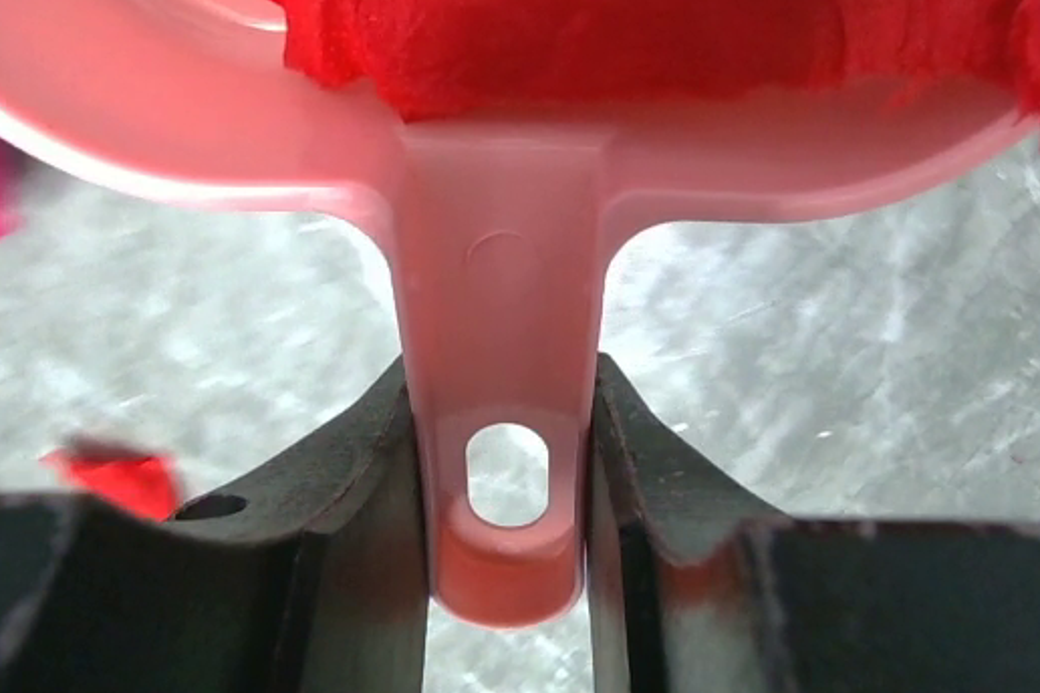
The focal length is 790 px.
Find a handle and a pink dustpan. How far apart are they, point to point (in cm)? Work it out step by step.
Handle: at (498, 262), depth ≈ 10.3 cm
Pink dustpan: at (85, 11), depth ≈ 9.9 cm
Offset in the image plane ≈ 6.2 cm
Depth offset = 10.3 - 9.9 = 0.4 cm
Distance = sqrt(offset in the image plane^2 + depth offset^2) = sqrt(6.2^2 + 0.4^2) = 6.2 cm
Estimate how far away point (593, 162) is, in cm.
9.8
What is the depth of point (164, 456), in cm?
27.7
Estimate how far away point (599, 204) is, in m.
0.100
